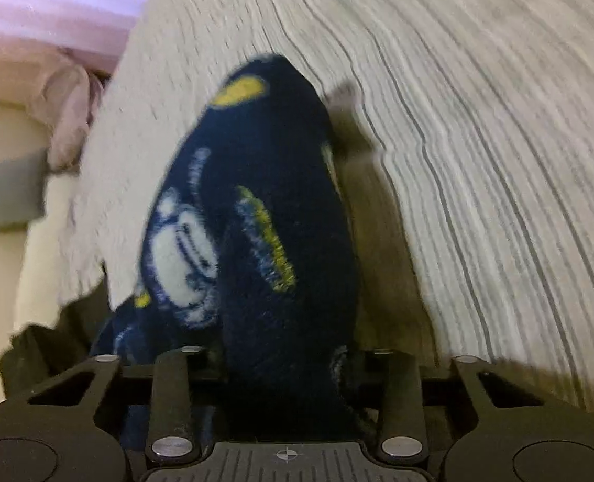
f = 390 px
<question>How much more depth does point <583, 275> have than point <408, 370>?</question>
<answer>About 2.7 cm.</answer>
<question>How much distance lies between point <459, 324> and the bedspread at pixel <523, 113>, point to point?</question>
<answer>About 9.3 cm.</answer>
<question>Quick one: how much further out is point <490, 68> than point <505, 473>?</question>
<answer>About 10.5 cm.</answer>
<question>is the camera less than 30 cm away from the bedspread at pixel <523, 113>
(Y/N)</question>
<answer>Y.</answer>
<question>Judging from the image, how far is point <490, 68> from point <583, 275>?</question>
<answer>About 10.0 cm.</answer>
